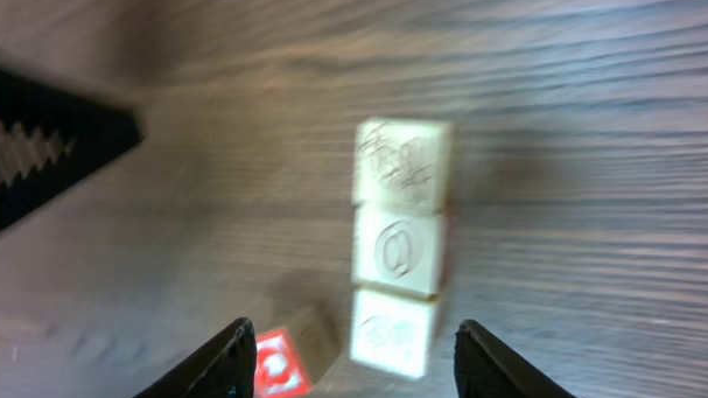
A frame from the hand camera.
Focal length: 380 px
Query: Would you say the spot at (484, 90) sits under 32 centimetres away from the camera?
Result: yes
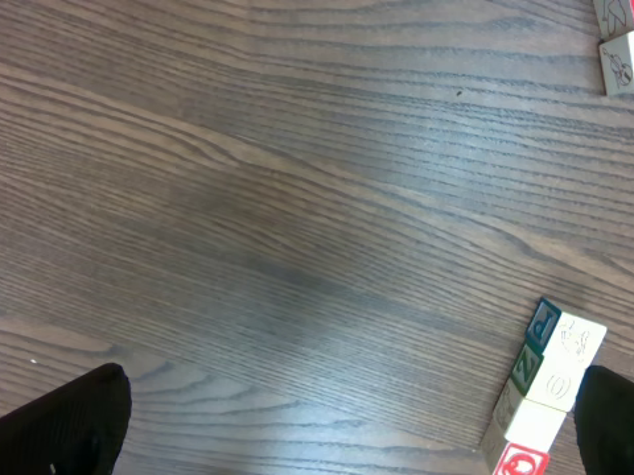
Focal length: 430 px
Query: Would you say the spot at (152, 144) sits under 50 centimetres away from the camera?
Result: yes
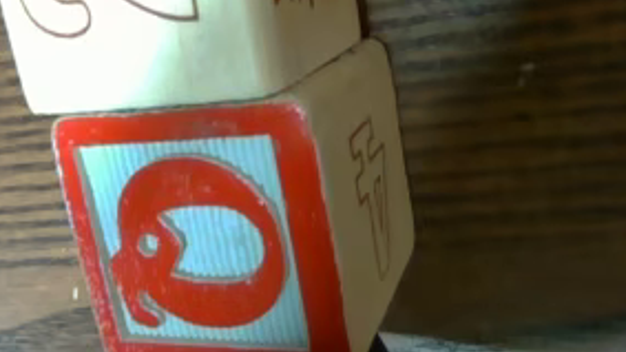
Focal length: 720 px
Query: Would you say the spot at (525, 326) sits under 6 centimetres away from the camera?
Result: no
